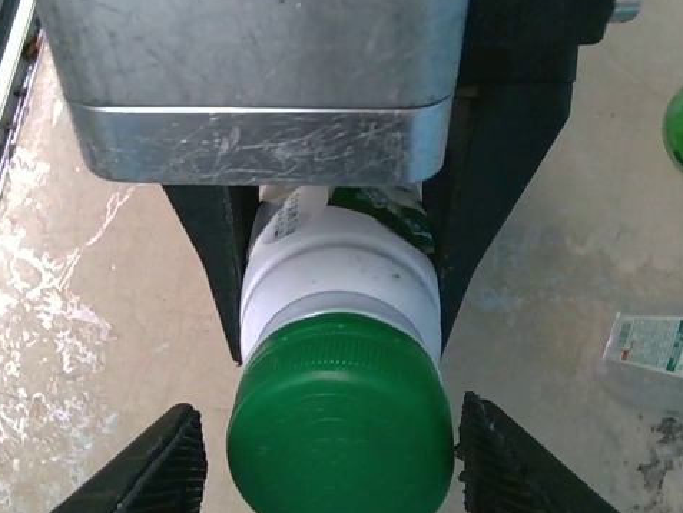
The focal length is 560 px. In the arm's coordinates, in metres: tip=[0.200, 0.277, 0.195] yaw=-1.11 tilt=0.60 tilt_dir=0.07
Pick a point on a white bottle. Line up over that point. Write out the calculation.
White bottle: at (341, 436)
Where the gripper would land: (332, 431)
Gap right in the picture: about 0.000 m
Gap up in the picture: about 0.000 m
Picture right, in the arm's axes = (cos(yaw), sin(yaw)) = (cos(-1.11), sin(-1.11)) = (0.445, -0.896)
Picture up, in the arm's axes = (-sin(yaw), cos(yaw)) = (0.896, 0.445)
Move = gap right * picture right + gap up * picture up = 0.000 * (0.445, -0.896) + 0.000 * (0.896, 0.445) = (0.000, 0.000) m
New position = tip + move = (0.200, 0.277) + (0.000, 0.000) = (0.200, 0.277) m
Distance to move = sqrt(0.000^2 + 0.000^2) = 0.000 m
Lined up already (within 0.02 m)? 0.000 < 0.02, so yes
